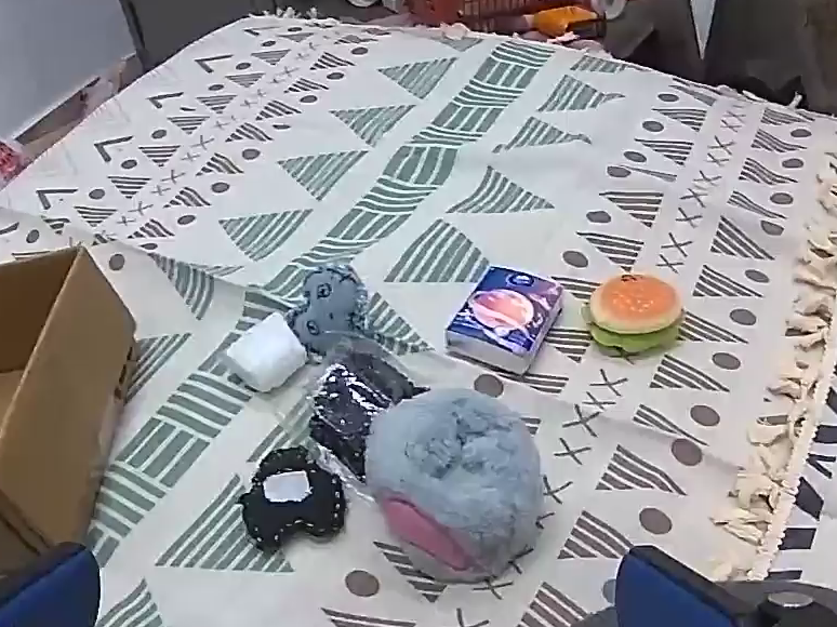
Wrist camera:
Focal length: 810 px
Operator: The small black plush at pixel [316, 512]: how wide?
Robot: Approximately 5.5 cm
Operator: How far into the scene is the blue-grey plush at pixel [453, 454], counting from the camera?
Robot: Approximately 37.5 cm
